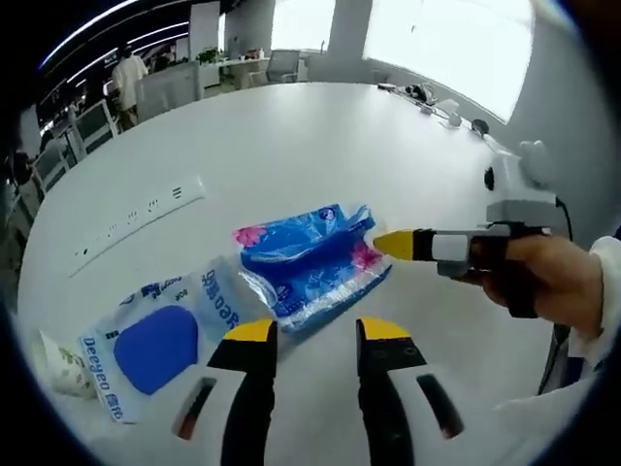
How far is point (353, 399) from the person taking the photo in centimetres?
12.2

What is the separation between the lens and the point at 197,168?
0.931 ft

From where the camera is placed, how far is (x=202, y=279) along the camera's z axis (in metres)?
0.158

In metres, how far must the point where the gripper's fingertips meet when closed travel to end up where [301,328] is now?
0.047

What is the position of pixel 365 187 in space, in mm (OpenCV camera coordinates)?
(69, -62, 286)

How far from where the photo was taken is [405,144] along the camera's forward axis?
41.7 cm

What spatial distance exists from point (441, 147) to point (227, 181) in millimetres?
536

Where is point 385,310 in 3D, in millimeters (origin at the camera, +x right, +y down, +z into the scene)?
(64, 74, 176)

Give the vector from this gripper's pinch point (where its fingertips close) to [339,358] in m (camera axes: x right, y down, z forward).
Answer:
(0.020, 0.055, 0.021)

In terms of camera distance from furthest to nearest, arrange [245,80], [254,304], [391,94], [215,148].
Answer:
[245,80] → [391,94] → [215,148] → [254,304]

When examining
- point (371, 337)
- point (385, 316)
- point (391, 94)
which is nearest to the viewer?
point (371, 337)

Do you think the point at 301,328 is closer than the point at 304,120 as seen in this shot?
Yes

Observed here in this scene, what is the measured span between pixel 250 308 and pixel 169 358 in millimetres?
91

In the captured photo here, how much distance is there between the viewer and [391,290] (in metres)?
0.189

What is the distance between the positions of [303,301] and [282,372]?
6.5cm

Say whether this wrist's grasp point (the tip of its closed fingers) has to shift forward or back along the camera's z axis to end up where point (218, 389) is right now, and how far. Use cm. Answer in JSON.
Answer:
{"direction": "back", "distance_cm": 7.6}

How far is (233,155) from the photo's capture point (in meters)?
0.310

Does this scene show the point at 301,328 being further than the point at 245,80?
No

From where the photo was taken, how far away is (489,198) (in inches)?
13.32

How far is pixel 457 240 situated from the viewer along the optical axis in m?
0.129

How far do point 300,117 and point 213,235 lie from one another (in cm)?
36.8

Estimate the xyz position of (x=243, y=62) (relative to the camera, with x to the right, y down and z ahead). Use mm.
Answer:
(-1059, -2399, 2037)

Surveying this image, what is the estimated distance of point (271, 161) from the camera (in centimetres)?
30.5

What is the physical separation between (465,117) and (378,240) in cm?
200.5

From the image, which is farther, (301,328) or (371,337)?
(301,328)

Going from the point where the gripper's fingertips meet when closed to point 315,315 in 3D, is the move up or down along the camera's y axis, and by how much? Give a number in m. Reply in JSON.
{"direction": "down", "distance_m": 0.021}

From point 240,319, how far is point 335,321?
8.1 centimetres
